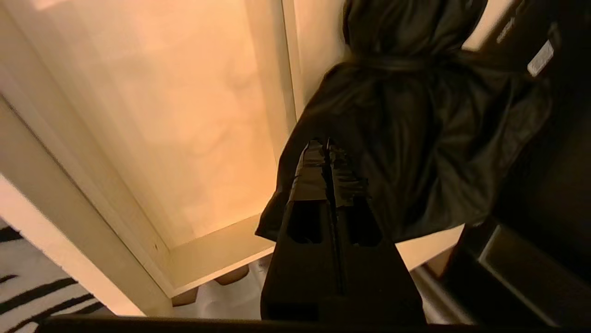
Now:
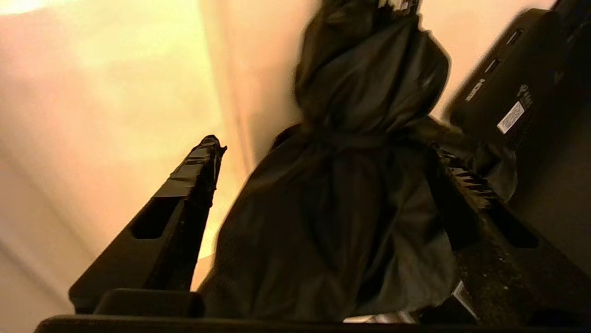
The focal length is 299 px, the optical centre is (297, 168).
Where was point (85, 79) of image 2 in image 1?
[142, 42]
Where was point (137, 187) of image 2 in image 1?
[185, 147]
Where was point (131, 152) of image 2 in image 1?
[181, 113]
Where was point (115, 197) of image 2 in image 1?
[166, 157]
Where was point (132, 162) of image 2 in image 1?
[182, 122]
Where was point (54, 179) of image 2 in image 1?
[115, 139]
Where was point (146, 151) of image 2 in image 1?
[194, 112]
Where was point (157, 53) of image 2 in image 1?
[205, 15]
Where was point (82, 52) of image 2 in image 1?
[141, 16]
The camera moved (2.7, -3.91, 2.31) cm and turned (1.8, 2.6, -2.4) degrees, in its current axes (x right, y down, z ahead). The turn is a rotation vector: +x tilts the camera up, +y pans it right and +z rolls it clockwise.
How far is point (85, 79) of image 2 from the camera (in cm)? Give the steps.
In image 1: (142, 42)
Lens distortion: small
With the camera's turn undone = (142, 42) rotated by (-1.8, -2.6, 2.4) degrees = (132, 43)
Parallax in x = 132 − 85 = 47 px
Pixels from centre = 132 − 297 = -165 px
Depth = (focal length × move right − pixels from centre × move ahead) / parallax = (299 × 2.7 − (-165) × 2.31) / 47 = (807.3 − (-381.15)) / 47 = 1188.45 / 47 = 25.3 cm
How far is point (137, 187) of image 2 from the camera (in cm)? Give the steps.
In image 1: (185, 147)
Lens distortion: small
With the camera's turn undone = (185, 147) rotated by (-1.8, -2.6, 2.4) degrees = (170, 151)
Parallax in y = 151 − 187 = -36 px
Pixels from centre = 151 − 168 = -17 px
Depth = (focal length × move down − pixels from centre × move ahead) / parallax = (299 × (-3.91) − (-17) × 2.31) / (-36) = (-1169.09 − (-39.27)) / (-36) = -1129.82 / (-36) = 31.4 cm
